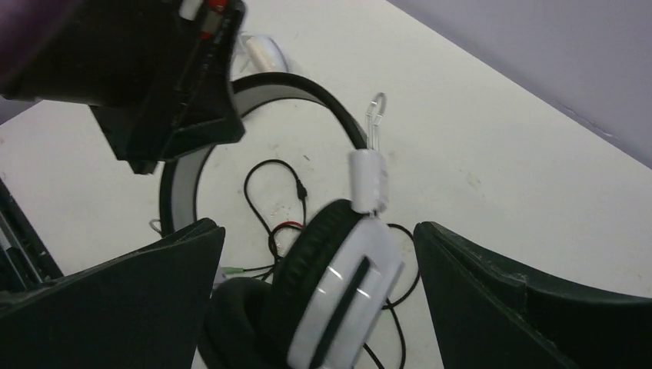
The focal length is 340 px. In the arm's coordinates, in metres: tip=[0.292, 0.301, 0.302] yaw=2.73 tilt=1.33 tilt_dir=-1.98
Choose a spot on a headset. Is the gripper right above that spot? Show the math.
Headset: pixel (295, 323)
Where the gripper would land: (317, 234)
Error right in the image: about -0.010 m
Error up in the image: about -0.039 m
Image right, in the arm's axes = (cos(yaw), sin(yaw)) = (cos(2.73), sin(2.73)) = (-0.916, 0.400)
Image up, in the arm's axes = (-sin(yaw), cos(yaw)) = (-0.400, -0.916)
Move = error right * image right + error up * image up = -0.010 * (-0.916, 0.400) + (-0.039) * (-0.400, -0.916) = (0.025, 0.032) m
New position = tip + move = (0.292, 0.301) + (0.025, 0.032) = (0.317, 0.333) m
Distance to move = sqrt(0.025^2 + 0.032^2) = 0.041 m
Lined up (within 0.02 m)? 0.041 >= 0.02, so no
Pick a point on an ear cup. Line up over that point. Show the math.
Ear cup: pixel (324, 234)
Where the gripper would land: (317, 234)
Error right in the image: about 0.003 m
Error up in the image: about 0.000 m
Image right, in the arm's axes = (cos(yaw), sin(yaw)) = (cos(2.73), sin(2.73)) = (-0.916, 0.400)
Image up, in the arm's axes = (-sin(yaw), cos(yaw)) = (-0.400, -0.916)
Move = error right * image right + error up * image up = 0.003 * (-0.916, 0.400) + 0.000 * (-0.400, -0.916) = (-0.003, 0.001) m
New position = tip + move = (0.292, 0.301) + (-0.003, 0.001) = (0.289, 0.302) m
Distance to move = sqrt((-0.003)^2 + 0.001^2) = 0.003 m
Lined up before moving (within 0.02 m)? 0.003 < 0.02, so yes
